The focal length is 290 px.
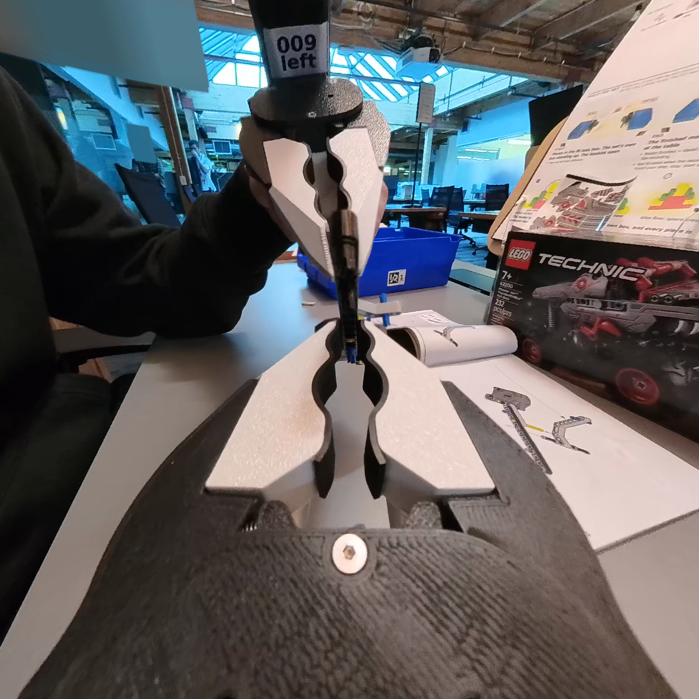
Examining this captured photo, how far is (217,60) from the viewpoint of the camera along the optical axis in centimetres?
478.2

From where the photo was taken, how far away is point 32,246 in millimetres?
273

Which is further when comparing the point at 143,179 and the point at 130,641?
the point at 143,179

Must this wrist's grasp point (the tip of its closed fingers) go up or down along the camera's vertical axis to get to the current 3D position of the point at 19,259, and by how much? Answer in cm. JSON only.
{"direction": "up", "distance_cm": 6.0}

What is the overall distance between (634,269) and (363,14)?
6.263m

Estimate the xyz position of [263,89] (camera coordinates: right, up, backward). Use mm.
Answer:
(-57, 172, -194)

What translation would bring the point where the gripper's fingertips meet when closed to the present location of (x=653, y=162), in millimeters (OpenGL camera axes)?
(361, 208, -196)

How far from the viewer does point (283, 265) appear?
822mm

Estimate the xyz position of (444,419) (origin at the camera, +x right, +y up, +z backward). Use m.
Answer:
(0.026, -0.019, -0.080)

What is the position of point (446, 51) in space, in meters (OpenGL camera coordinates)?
(1.565, 4.802, -4.732)

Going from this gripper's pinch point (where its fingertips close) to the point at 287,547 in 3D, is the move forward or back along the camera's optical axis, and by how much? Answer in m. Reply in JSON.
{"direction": "back", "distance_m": 0.102}

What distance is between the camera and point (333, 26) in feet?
13.987

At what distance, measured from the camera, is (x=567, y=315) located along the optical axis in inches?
11.81

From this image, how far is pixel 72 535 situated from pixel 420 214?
4.033 m

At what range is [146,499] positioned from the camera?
0.061m

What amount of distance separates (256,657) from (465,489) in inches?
1.82

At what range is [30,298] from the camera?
25.0cm

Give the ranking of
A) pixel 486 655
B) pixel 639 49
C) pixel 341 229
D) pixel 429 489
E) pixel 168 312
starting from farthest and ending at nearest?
pixel 639 49, pixel 168 312, pixel 341 229, pixel 429 489, pixel 486 655

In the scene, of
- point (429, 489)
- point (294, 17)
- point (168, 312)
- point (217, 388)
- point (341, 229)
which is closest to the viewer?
point (429, 489)

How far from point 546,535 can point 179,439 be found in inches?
10.13

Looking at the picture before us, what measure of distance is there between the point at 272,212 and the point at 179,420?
0.196m

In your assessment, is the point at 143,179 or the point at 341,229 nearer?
the point at 341,229

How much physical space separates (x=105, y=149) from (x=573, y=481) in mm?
6865

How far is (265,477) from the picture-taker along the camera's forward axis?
0.215 ft

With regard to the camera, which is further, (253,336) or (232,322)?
(253,336)

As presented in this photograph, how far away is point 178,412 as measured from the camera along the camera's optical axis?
0.880ft

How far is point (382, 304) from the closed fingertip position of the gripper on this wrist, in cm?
17.5
